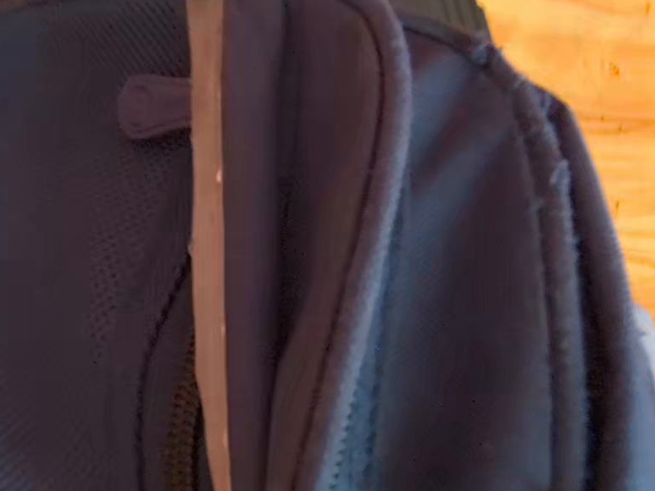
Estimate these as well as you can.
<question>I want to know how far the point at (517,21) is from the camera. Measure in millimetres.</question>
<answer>545 millimetres</answer>
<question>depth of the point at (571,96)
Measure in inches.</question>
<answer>22.5 inches</answer>
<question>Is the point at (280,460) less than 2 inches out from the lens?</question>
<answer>no</answer>
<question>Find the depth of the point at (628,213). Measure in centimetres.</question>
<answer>59.3 centimetres</answer>
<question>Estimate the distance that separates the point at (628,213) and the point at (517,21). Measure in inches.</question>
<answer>8.0 inches</answer>
